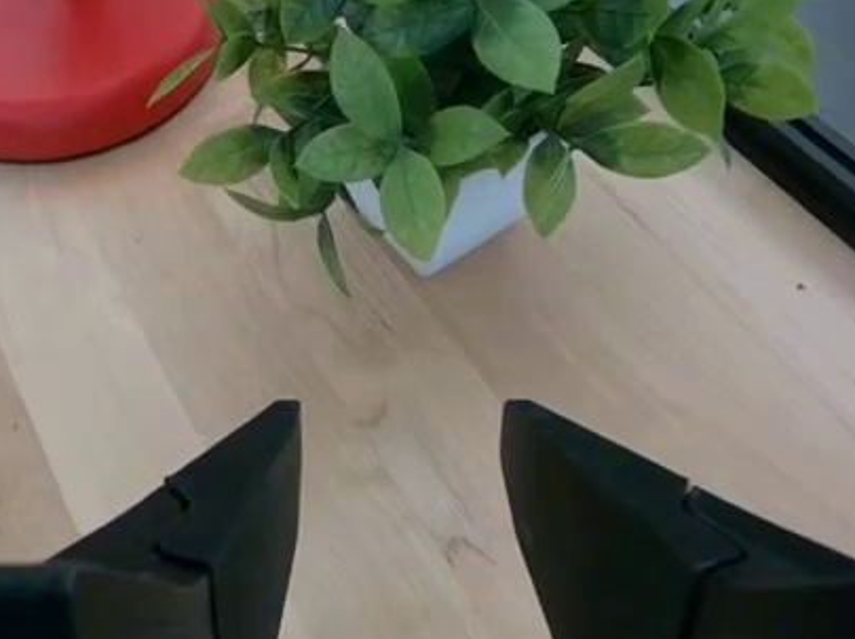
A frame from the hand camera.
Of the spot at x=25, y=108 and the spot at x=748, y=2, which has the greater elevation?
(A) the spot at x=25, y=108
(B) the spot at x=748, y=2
(B)
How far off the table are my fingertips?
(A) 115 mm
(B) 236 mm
(A)
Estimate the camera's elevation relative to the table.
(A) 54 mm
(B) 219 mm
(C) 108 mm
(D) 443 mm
(B)
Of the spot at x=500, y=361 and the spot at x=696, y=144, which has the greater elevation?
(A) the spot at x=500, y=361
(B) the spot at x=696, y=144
(B)
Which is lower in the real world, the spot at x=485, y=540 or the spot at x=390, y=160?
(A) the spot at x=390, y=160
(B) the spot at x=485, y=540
(B)
